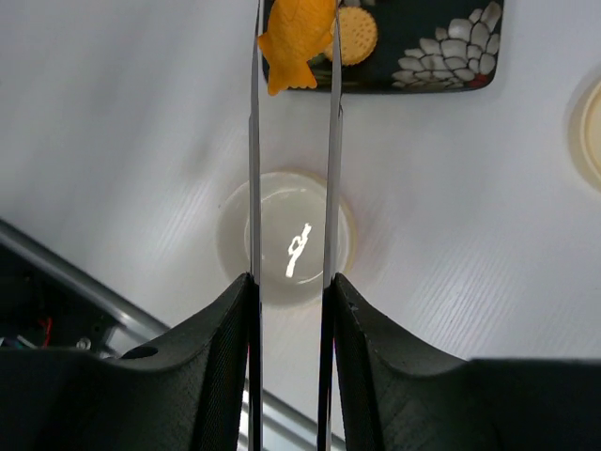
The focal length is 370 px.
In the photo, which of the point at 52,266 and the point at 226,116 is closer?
the point at 226,116

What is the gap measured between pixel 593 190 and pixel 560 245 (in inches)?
2.03

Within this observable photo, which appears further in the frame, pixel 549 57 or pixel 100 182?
pixel 100 182

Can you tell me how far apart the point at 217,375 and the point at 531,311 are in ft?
1.032

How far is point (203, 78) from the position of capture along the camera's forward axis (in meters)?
0.352

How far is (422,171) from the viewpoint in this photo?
320 millimetres

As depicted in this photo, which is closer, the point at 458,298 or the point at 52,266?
the point at 458,298

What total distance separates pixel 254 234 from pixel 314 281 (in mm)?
67

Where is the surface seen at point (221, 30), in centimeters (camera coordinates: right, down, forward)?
(-7.5, -18.8, 34.7)

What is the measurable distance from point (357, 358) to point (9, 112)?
473 millimetres

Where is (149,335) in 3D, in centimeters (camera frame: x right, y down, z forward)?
(-15.2, 10.8, 36.8)

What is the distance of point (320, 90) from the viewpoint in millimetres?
311

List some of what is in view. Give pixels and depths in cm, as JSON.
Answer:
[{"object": "lunch box", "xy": [404, 33], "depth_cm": 31.1}, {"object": "plate", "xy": [442, 56], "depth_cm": 30.4}]

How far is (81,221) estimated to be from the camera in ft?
1.248

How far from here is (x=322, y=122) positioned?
0.333 metres

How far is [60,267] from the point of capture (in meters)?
0.384

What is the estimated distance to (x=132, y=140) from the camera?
36.7cm

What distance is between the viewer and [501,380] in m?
0.033
